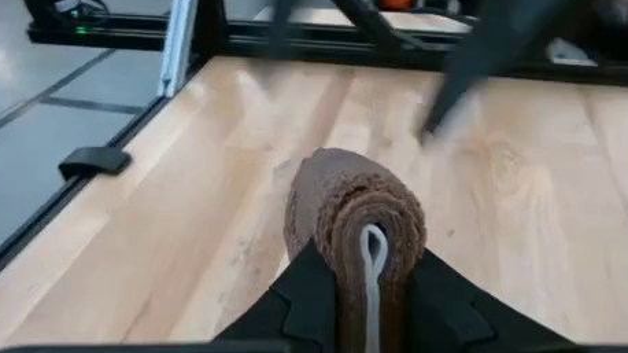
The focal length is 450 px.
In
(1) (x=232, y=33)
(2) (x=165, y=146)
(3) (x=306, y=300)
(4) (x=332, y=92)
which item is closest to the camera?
(3) (x=306, y=300)

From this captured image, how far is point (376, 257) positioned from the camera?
87mm

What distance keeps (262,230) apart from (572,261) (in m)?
0.211

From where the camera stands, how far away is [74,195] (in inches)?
14.23

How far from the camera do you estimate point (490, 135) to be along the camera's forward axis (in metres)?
0.407

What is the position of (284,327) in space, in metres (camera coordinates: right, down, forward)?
(-0.004, 0.021, 0.063)

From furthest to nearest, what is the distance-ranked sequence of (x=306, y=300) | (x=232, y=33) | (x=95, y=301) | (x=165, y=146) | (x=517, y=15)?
1. (x=232, y=33)
2. (x=165, y=146)
3. (x=95, y=301)
4. (x=517, y=15)
5. (x=306, y=300)

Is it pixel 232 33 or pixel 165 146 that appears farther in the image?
pixel 232 33

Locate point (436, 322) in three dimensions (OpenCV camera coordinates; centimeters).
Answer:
(1.9, 2.2, 6.8)

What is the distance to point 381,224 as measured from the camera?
8.9 cm

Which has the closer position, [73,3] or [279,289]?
[279,289]

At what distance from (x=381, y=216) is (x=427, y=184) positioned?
27.9 centimetres

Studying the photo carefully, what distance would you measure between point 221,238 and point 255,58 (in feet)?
0.999

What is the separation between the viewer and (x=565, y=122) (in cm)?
41.9

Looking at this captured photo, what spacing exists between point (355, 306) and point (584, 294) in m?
0.250

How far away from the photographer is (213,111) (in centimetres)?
45.7

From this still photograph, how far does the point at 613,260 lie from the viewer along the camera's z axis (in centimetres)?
29.2

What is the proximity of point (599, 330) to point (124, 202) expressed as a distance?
33.7 centimetres

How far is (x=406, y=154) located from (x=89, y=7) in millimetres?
521

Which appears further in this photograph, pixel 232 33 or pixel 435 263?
pixel 232 33

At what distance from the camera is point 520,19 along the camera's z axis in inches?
4.94

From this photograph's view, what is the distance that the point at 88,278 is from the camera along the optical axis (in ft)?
0.965

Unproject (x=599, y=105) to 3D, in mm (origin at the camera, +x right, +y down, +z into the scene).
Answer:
(286, -71, 443)
